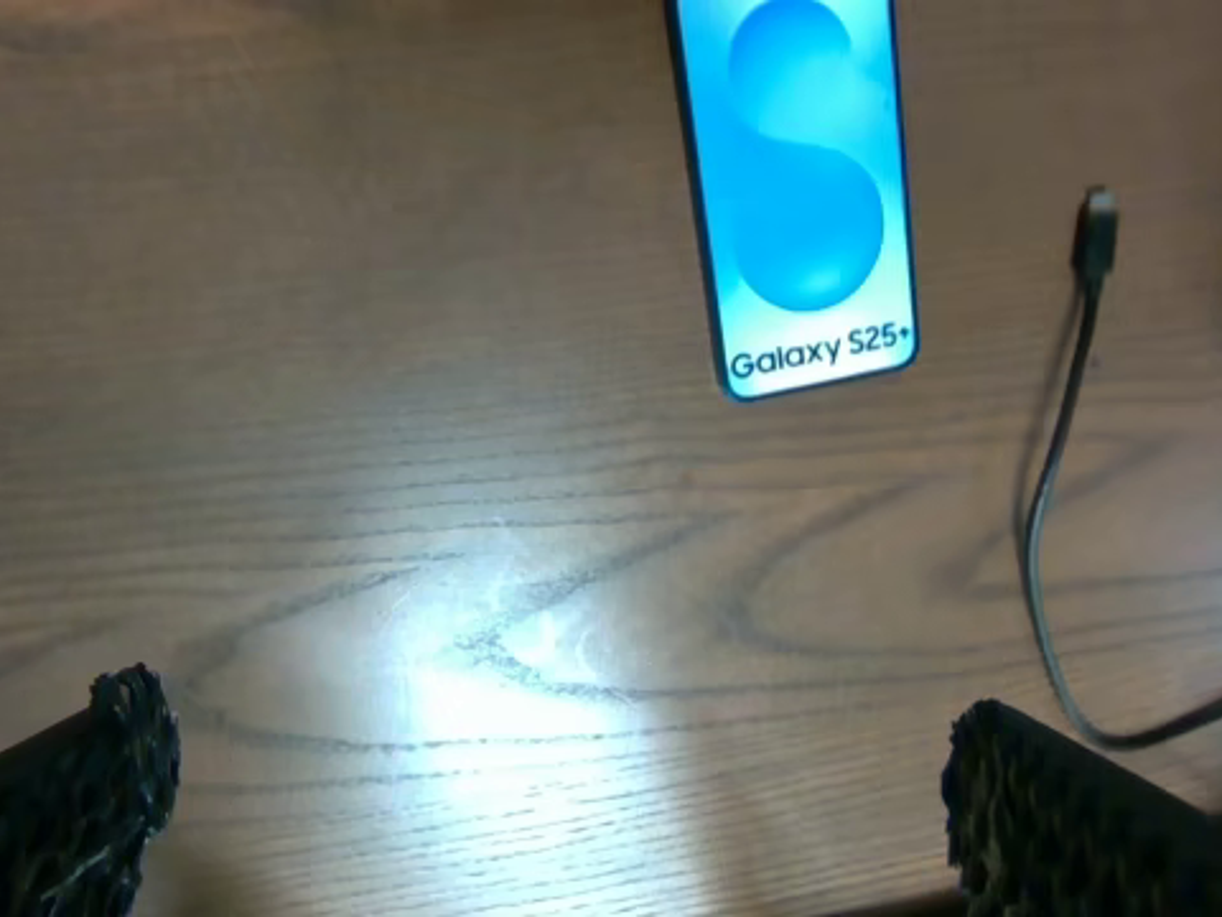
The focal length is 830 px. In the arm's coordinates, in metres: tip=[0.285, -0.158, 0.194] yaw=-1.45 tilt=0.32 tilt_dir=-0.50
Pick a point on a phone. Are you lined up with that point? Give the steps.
Phone: at (785, 62)
Spot straight below the gripper: (450, 440)
Error right in the picture ≈ 0.110 m
Error up in the picture ≈ 0.128 m
Picture right, in the arm's axes = (cos(yaw), sin(yaw)) = (cos(-1.45), sin(-1.45)) = (0.121, -0.993)
Picture up, in the arm's axes = (-sin(yaw), cos(yaw)) = (0.993, 0.121)
Move = error right × picture right + error up × picture up = 0.110 × (0.121, -0.993) + 0.128 × (0.993, 0.121) = (0.140, -0.094) m
Goal = tip + move = (0.285, -0.158) + (0.140, -0.094) = (0.425, -0.252) m
Length of the move = √(0.140² + (-0.094)²) = 0.169 m
Lined up (within 0.02 m)? 0.169 ≥ 0.02, so no
